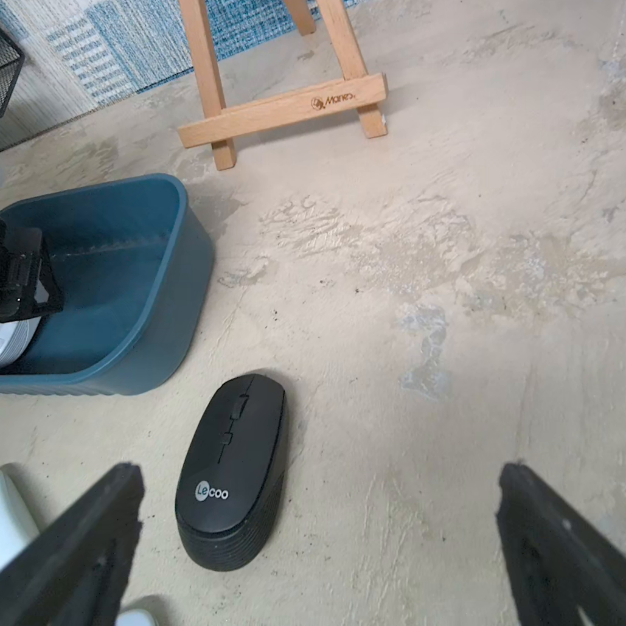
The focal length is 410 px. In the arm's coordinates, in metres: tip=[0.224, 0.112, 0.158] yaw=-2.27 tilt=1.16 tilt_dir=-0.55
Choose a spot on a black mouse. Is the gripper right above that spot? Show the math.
Black mouse: at (232, 471)
Spot straight below the gripper: (417, 555)
Gap right in the image ≈ -0.093 m
Gap up in the image ≈ 0.036 m
Image right, in the arm's axes = (cos(yaw), sin(yaw)) = (cos(-2.27), sin(-2.27)) = (-0.644, -0.765)
Image up, in the arm's axes = (-sin(yaw), cos(yaw)) = (0.765, -0.644)
Move = gap right × image right + gap up × image up = -0.093 × (-0.644, -0.765) + 0.036 × (0.765, -0.644) = (0.087, 0.048) m
Goal = tip + move = (0.224, 0.112) + (0.087, 0.048) = (0.311, 0.160) m
Distance to move = √(0.087² + 0.048²) = 0.099 m
Lined up (within 0.02 m)? 0.099 ≥ 0.02, so no
